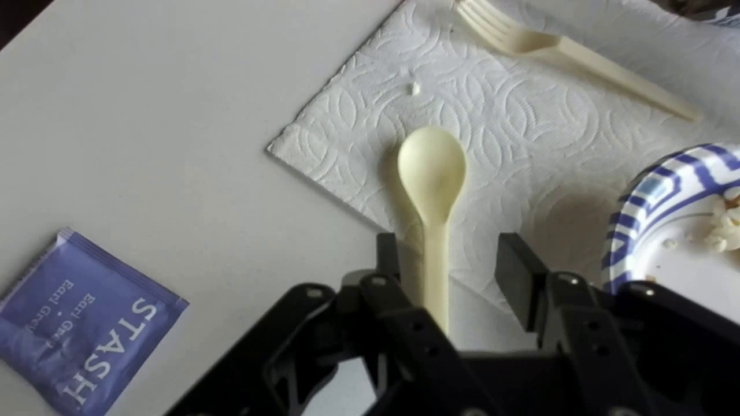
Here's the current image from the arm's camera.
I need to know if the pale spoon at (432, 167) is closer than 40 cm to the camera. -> Yes.
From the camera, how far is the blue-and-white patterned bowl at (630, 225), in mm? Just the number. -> 177
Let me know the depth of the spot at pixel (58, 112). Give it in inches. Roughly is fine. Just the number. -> 9
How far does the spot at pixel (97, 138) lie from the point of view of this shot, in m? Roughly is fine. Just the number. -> 0.23
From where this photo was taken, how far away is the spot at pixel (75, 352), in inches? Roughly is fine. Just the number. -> 7
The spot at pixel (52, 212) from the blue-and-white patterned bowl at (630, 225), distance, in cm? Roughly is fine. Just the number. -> 27
